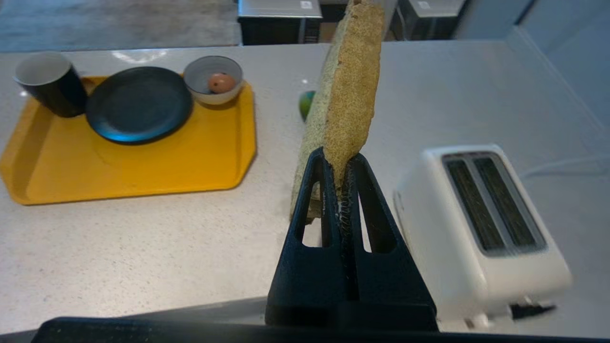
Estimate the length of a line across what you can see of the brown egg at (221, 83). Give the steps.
True span ≈ 5.6 cm
Edge pixels: (208, 83), (235, 83)
Apparent span = 235 - 208 = 27 px
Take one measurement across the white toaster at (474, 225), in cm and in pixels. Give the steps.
True span ≈ 21.3 cm
Edge pixels: (441, 148), (508, 305)
Apparent span = √((508 - 441)² + (305 - 148)²) = 171 px
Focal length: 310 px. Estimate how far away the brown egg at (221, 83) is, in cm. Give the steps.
Depth = focal length × true span / apparent span = 310 × 5.6 / 27 = 64.3 cm
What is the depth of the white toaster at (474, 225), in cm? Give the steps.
Depth = focal length × true span / apparent span = 310 × 21.3 / 171 = 38.6 cm
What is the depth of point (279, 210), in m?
0.545
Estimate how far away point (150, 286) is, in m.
0.462
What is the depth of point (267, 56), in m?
0.748
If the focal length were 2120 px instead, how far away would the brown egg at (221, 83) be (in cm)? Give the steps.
Depth = focal length × true span / apparent span = 2120 × 5.6 / 27 = 439.7 cm
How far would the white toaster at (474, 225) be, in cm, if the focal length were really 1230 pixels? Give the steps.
Depth = focal length × true span / apparent span = 1230 × 21.3 / 171 = 153.2 cm
